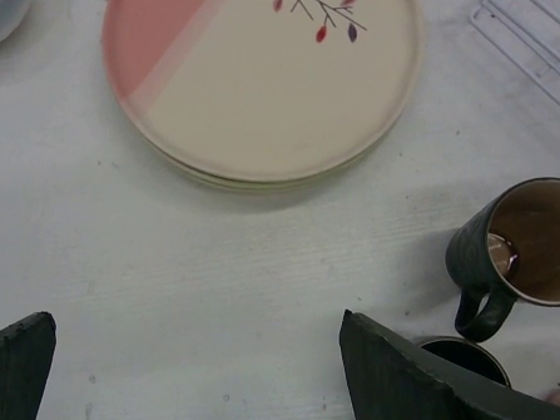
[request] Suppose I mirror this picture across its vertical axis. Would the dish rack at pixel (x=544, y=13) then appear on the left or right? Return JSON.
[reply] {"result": "left"}
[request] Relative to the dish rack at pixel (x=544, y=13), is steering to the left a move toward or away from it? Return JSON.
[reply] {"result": "away from"}
